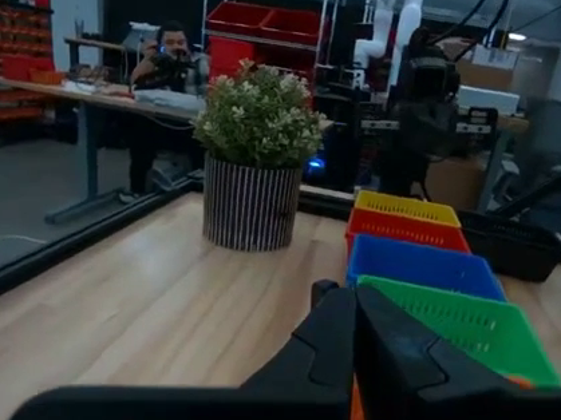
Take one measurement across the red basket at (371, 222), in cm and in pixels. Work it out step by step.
Actual size ≈ 16.8 cm
Edge pixels: (346, 231), (461, 231)
Apparent size = 461 - 346 = 115 px
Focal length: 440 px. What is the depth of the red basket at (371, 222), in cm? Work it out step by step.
Depth = focal length · actual size / apparent size = 440 · 16.8 / 115 = 64.3 cm
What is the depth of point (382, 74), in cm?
236.8
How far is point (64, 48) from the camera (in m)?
4.304
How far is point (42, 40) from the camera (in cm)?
425.4
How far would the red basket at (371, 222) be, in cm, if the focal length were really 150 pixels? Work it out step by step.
Depth = focal length · actual size / apparent size = 150 · 16.8 / 115 = 21.9 cm
